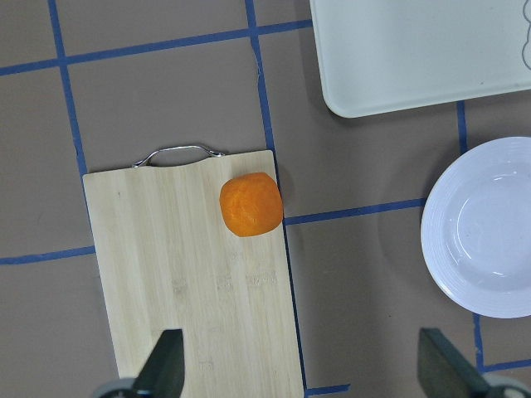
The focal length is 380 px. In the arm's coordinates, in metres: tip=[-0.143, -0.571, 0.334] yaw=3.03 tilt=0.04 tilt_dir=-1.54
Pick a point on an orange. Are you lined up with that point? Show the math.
Orange: pixel (250, 196)
Where the gripper would land: (281, 227)
Offset right in the picture ≈ -0.034 m
Offset up in the picture ≈ 0.044 m
Picture right, in the arm's axes = (cos(yaw), sin(yaw)) = (cos(3.03), sin(3.03)) = (-0.994, 0.111)
Picture up, in the arm's axes = (-sin(yaw), cos(yaw)) = (-0.111, -0.994)
Move = offset right × picture right + offset up × picture up = -0.034 × (-0.994, 0.111) + 0.044 × (-0.111, -0.994) = (0.029, -0.048) m
New position = tip + move = (-0.143, -0.571) + (0.029, -0.048) = (-0.114, -0.619) m
Length of the move = √(0.029² + (-0.048)²) = 0.056 m
Lined up (within 0.02 m)? 0.056 ≥ 0.02, so no
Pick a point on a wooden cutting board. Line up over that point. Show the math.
Wooden cutting board: pixel (176, 271)
Where the gripper would land: (281, 227)
Offset right in the picture ≈ -0.136 m
Offset up in the picture ≈ -0.053 m
Picture right, in the arm's axes = (cos(yaw), sin(yaw)) = (cos(3.03), sin(3.03)) = (-0.994, 0.111)
Picture up, in the arm's axes = (-sin(yaw), cos(yaw)) = (-0.111, -0.994)
Move = offset right × picture right + offset up × picture up = -0.136 × (-0.994, 0.111) + (-0.053) × (-0.111, -0.994) = (0.141, 0.038) m
New position = tip + move = (-0.143, -0.571) + (0.141, 0.038) = (-0.002, -0.533) m
Length of the move = √(0.141² + 0.038²) = 0.146 m
Lined up before the move (within 0.02 m)? 0.146 ≥ 0.02, so no
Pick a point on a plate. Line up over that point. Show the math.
Plate: pixel (476, 217)
Where the gripper would land: (281, 227)
Offset right in the picture ≈ 0.247 m
Offset up in the picture ≈ 0.007 m
Picture right, in the arm's axes = (cos(yaw), sin(yaw)) = (cos(3.03), sin(3.03)) = (-0.994, 0.111)
Picture up, in the arm's axes = (-sin(yaw), cos(yaw)) = (-0.111, -0.994)
Move = offset right × picture right + offset up × picture up = 0.247 × (-0.994, 0.111) + 0.007 × (-0.111, -0.994) = (-0.246, 0.020) m
New position = tip + move = (-0.143, -0.571) + (-0.246, 0.020) = (-0.389, -0.551) m
Length of the move = √((-0.246)² + 0.020²) = 0.247 m
Lined up before the move (within 0.02 m)? 0.247 ≥ 0.02, so no
